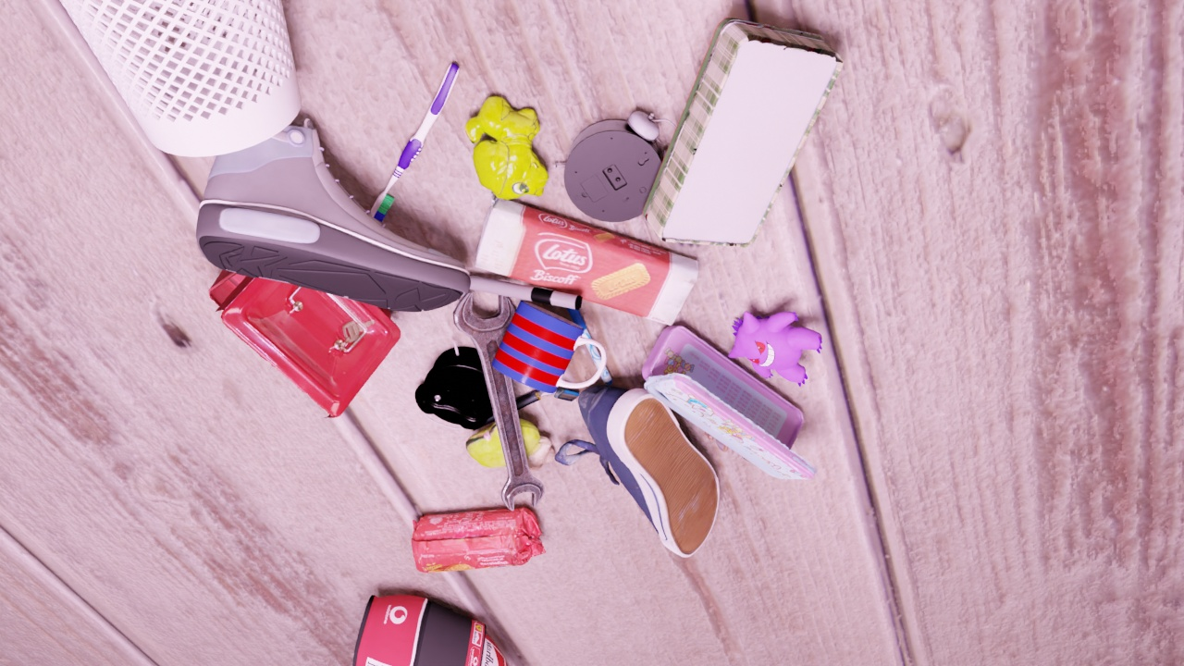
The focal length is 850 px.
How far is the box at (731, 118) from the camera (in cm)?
76.8
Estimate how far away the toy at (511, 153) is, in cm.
80.9
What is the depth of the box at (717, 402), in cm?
92.7
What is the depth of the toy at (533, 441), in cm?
102.6
